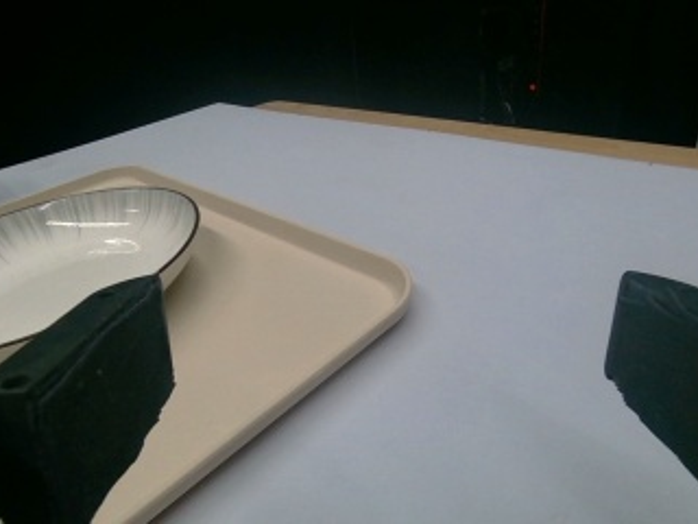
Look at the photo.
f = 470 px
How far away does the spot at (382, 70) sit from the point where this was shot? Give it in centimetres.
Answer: 156.1 cm.
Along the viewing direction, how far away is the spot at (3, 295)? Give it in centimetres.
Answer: 29.2 cm.
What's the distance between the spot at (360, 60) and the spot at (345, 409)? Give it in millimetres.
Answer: 1517 mm.
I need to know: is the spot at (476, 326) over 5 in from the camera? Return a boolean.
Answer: True
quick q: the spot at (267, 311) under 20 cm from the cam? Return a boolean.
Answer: False
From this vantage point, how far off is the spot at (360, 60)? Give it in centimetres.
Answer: 152.7 cm.
